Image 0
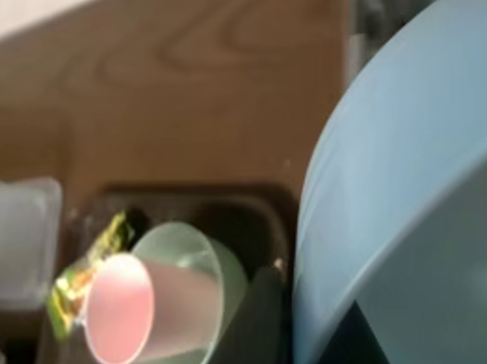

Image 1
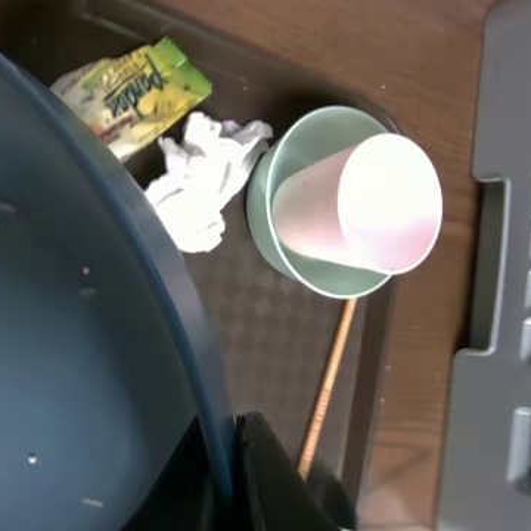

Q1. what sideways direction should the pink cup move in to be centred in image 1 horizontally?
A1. Left

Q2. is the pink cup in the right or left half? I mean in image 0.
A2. Left

